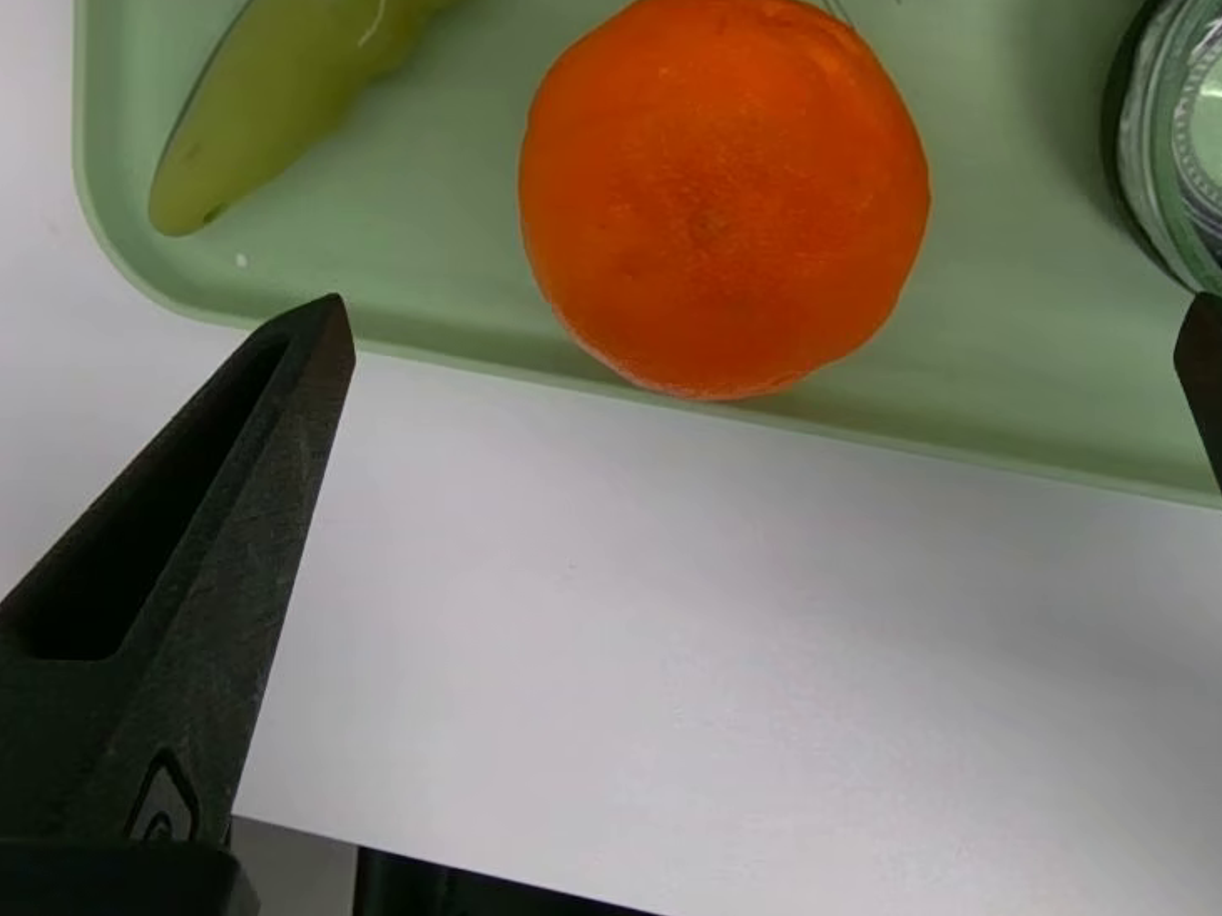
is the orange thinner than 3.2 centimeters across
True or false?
false
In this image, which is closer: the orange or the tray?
Of the orange and the tray, the shallower in depth is the orange.
